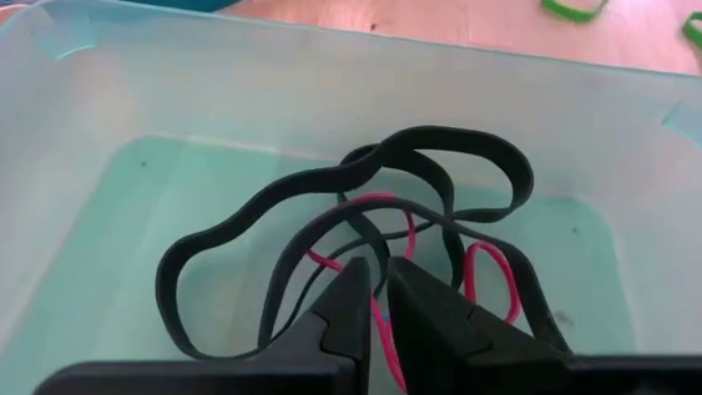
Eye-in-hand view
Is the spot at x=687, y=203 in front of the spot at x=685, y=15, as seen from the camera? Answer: yep
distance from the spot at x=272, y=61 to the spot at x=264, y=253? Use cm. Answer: It's about 7.6 centimetres.
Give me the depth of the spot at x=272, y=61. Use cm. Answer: Maybe 15.4 centimetres.
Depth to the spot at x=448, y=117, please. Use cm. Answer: Close to 16.6 centimetres.
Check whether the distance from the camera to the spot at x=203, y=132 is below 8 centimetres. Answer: nope
